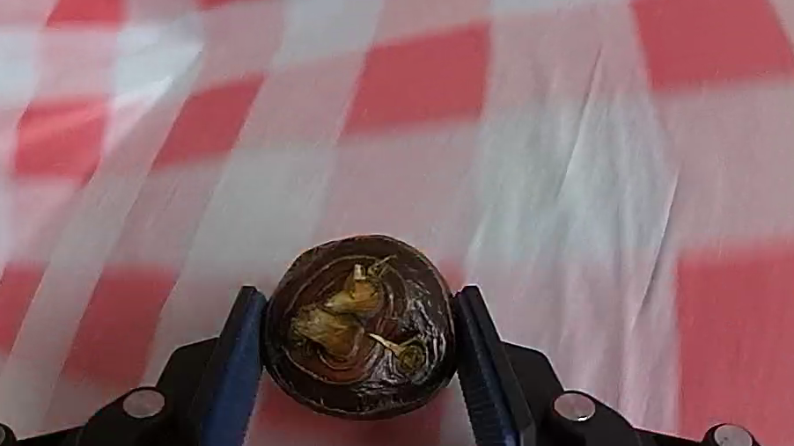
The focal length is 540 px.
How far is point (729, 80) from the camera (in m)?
0.141
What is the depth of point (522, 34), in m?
0.197
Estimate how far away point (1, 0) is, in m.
0.308
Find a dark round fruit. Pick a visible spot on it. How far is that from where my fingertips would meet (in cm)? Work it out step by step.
Where the fingertips would meet: pixel (364, 318), depth ≈ 12.9 cm
Dark round fruit: pixel (361, 334), depth ≈ 10.1 cm
Ahead = object depth − fingertip depth = 10.1 − 12.9 = -2.8 cm
Right of the fingertips ≈ -0.1 cm
Down from the fingertips ≈ -0.5 cm
Distance = √(ahead² + right² + down²) = √((-2.8)² + (-0.1)² + (-0.5)²) = 2.8 cm
